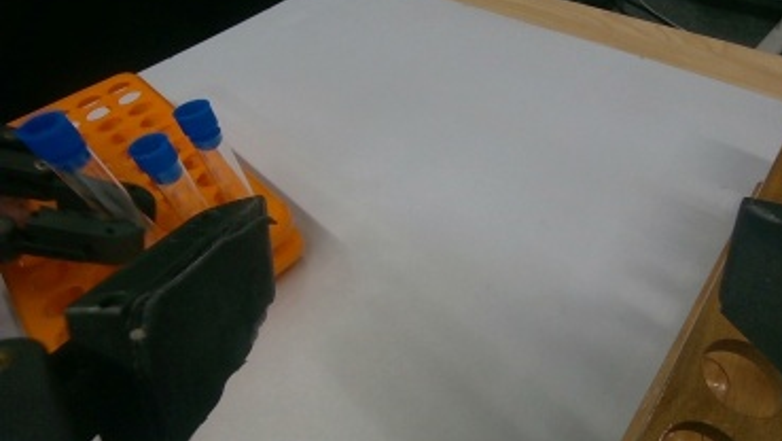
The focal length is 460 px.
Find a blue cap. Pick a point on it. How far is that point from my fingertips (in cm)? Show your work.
Where the fingertips would meet: pixel (485, 215), depth: about 11.2 cm
Blue cap: pixel (196, 115), depth: about 20.2 cm
Ahead = object depth - fingertip depth = 20.2 - 11.2 = 9.0 cm
Right of the fingertips: about -12.0 cm
Down from the fingertips: about -3.9 cm
Straight-line distance = sqrt(ahead^2 + right^2 + down^2) = sqrt(9.0^2 + (-12.0)^2 + (-3.9)^2) = 15.5 cm
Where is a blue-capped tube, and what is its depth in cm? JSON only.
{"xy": [151, 151], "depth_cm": 19.2}
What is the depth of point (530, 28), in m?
0.450
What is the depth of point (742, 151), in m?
0.310
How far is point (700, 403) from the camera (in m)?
0.130
